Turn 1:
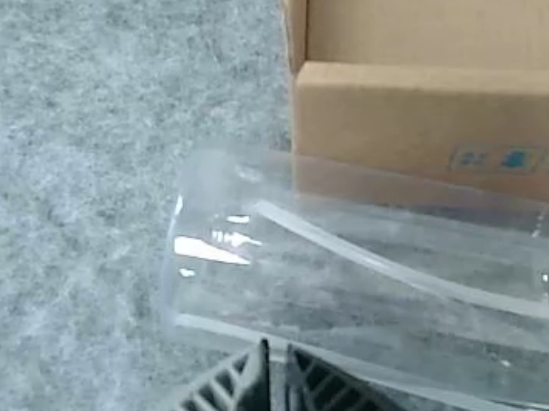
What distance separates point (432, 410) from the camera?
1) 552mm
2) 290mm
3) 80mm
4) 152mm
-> 4
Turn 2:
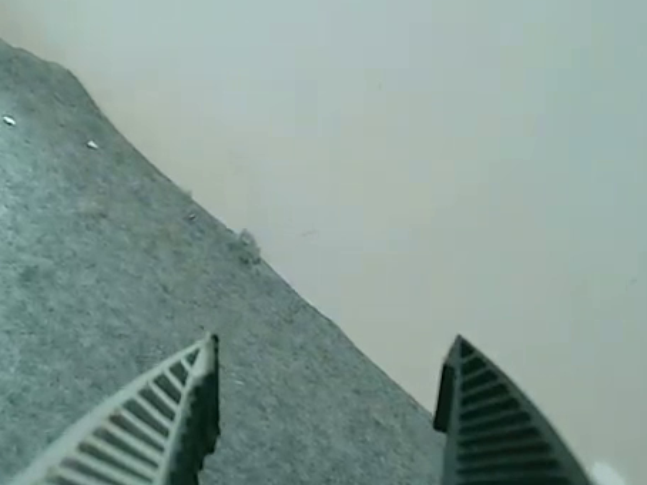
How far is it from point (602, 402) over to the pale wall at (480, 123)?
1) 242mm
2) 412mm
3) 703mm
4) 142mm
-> 1
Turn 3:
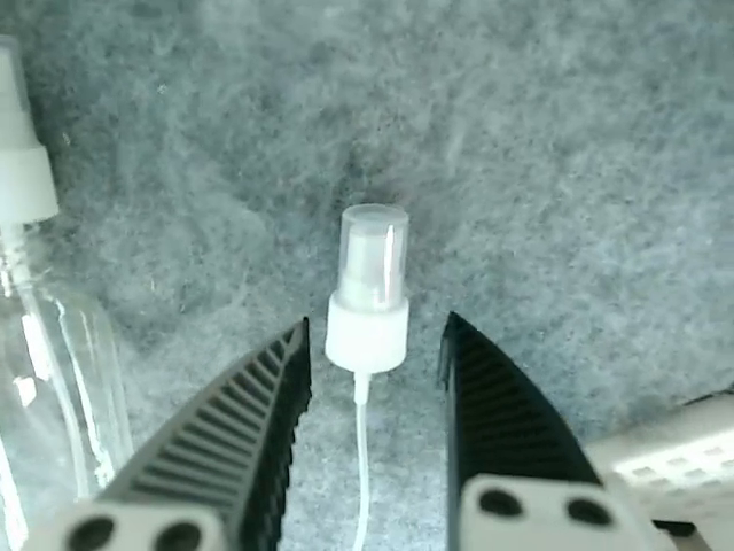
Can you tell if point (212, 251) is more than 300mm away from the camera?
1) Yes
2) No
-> 2
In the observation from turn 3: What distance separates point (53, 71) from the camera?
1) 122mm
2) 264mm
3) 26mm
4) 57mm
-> 1
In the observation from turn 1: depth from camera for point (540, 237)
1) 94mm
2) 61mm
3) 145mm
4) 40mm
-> 3
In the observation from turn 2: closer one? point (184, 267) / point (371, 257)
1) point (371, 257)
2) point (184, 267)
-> 2
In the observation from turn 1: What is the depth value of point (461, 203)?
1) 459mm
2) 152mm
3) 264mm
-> 2
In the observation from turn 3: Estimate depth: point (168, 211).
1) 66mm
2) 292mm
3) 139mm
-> 3
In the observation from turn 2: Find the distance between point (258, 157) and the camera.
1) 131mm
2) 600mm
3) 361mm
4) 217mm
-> 2
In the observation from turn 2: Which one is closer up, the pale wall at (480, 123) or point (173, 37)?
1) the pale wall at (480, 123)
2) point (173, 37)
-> 1
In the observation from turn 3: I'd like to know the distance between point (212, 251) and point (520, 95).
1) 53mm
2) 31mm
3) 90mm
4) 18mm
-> 3
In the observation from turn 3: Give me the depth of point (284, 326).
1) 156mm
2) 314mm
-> 1
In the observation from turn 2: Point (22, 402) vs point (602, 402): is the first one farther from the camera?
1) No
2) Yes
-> 1
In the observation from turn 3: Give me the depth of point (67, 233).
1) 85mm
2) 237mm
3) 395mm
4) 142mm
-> 4
